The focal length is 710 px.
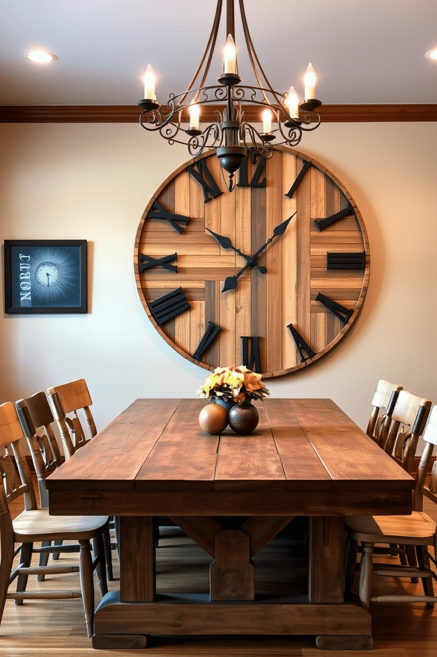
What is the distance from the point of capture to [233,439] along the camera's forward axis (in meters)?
2.81

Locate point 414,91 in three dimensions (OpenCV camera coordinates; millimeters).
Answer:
(1268, -1535, 4630)

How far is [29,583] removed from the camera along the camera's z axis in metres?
3.09

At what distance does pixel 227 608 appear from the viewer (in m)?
2.38

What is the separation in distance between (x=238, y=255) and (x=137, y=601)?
2936 mm

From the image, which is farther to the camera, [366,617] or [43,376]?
[43,376]

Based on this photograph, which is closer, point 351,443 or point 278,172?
point 351,443

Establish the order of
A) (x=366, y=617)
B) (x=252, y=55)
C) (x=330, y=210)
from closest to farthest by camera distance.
(x=366, y=617), (x=252, y=55), (x=330, y=210)

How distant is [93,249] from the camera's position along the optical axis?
500cm

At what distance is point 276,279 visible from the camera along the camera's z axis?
16.2 ft

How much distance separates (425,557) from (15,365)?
3263 mm

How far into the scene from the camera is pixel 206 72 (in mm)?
2562

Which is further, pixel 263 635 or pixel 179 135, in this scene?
pixel 179 135

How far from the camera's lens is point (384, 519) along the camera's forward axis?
8.80 ft

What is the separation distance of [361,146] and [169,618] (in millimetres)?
3612

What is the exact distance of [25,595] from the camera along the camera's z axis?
2540 millimetres

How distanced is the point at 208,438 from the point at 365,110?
10.0 ft

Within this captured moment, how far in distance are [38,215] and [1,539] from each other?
9.86 ft

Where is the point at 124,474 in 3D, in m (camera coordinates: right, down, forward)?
(-0.30, 0.46, 2.23)

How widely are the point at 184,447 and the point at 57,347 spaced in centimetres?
261

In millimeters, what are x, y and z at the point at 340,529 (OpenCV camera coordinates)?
(416, 683, 2393)

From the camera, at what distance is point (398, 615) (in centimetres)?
269

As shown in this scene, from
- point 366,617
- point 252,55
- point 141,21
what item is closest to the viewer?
point 366,617
